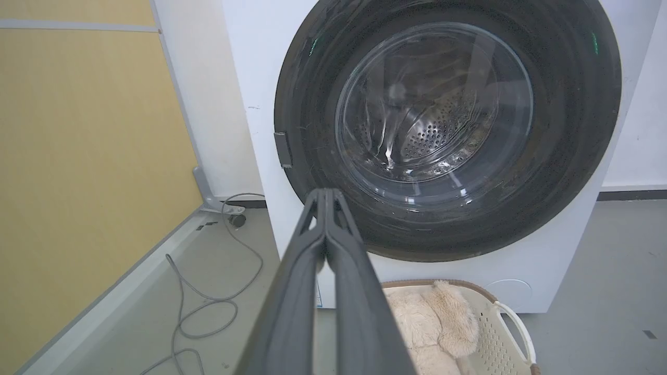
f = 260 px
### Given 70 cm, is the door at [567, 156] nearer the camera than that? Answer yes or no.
yes

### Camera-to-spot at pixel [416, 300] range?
approximately 49.4 cm

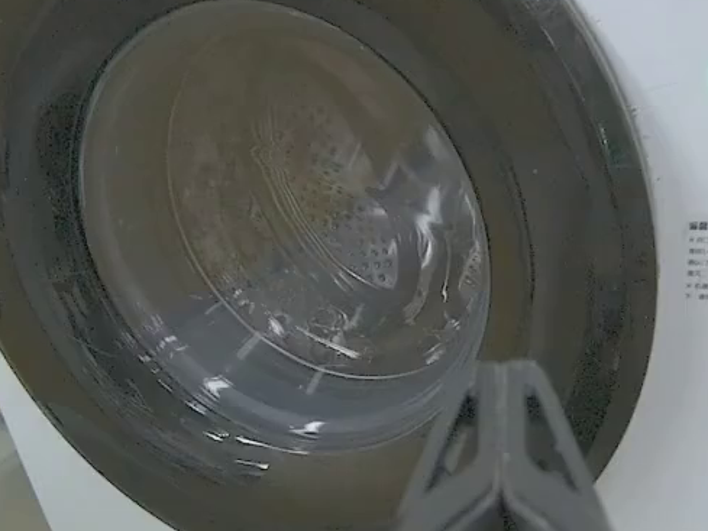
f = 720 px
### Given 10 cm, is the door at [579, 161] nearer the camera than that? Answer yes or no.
no

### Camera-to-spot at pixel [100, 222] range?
approximately 56.2 cm

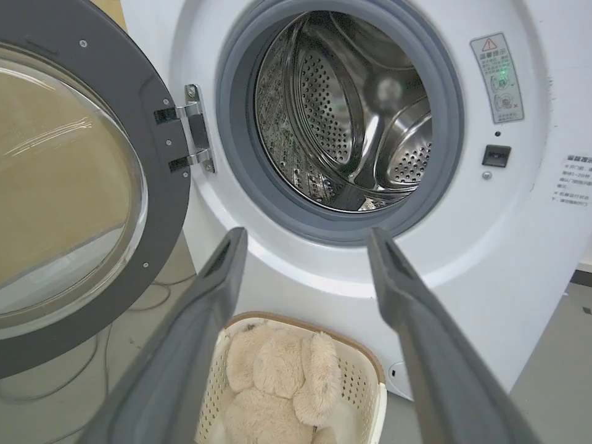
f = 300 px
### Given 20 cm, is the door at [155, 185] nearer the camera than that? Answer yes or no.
no

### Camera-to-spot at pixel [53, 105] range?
approximately 33.5 cm

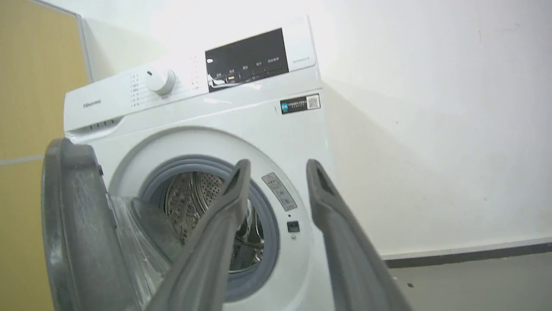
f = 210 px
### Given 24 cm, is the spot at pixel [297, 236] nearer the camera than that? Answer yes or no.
no

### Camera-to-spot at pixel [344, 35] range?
approximately 78.8 cm

